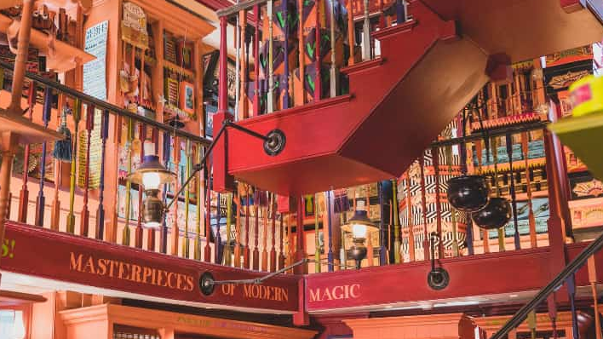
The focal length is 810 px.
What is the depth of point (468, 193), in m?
5.840
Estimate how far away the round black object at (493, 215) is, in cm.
610.2
